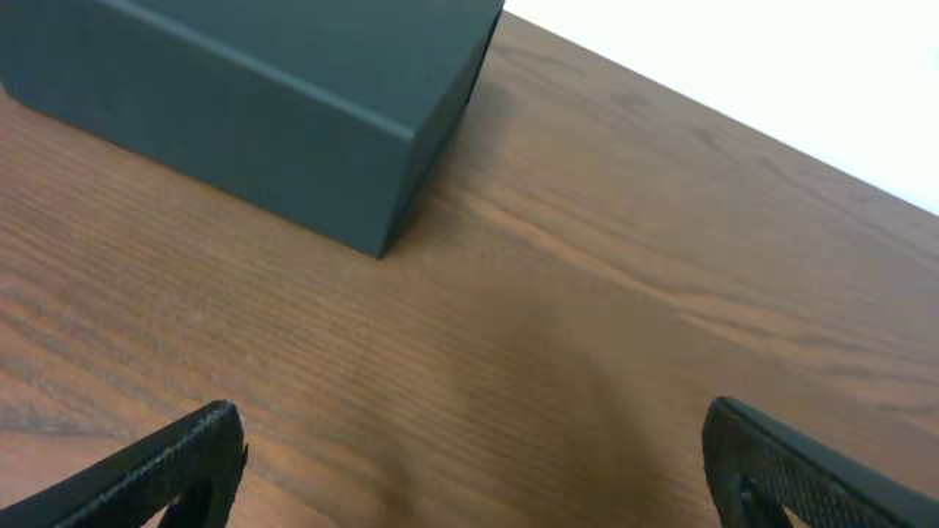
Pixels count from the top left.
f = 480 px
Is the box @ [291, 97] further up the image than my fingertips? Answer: yes
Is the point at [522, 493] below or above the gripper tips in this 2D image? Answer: below
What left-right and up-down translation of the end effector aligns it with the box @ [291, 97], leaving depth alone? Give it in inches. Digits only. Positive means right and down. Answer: [-2.8, -2.1]
